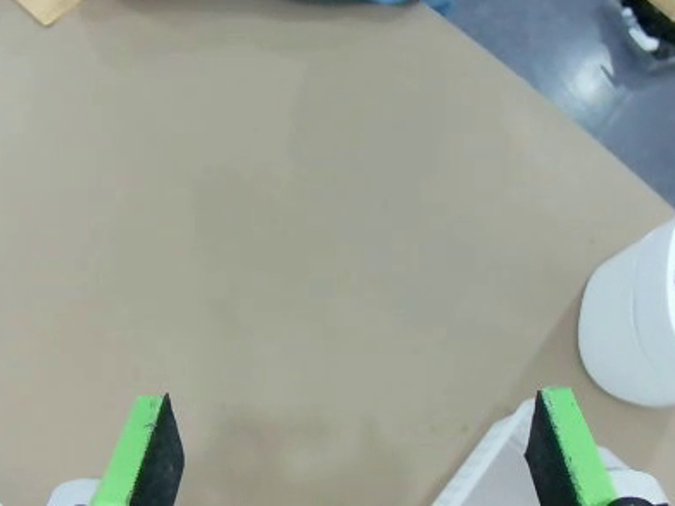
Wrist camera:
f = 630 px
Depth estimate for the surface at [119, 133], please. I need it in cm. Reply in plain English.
Seen from the camera, the surface at [119, 133] lies at a depth of 51.8 centimeters.
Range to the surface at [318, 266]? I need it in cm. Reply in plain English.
The depth of the surface at [318, 266] is 50.3 centimeters.
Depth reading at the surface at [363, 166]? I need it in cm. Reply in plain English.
The depth of the surface at [363, 166] is 53.4 centimeters.
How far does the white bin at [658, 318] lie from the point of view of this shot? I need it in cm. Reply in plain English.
The camera is separated from the white bin at [658, 318] by 39.1 centimeters.
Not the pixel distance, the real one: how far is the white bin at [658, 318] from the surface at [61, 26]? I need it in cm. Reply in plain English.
The actual distance between the white bin at [658, 318] and the surface at [61, 26] is close to 57.9 centimeters.
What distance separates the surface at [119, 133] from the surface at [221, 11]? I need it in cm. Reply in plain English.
In the real scene, the surface at [119, 133] and the surface at [221, 11] are separated by 15.9 centimeters, point to point.
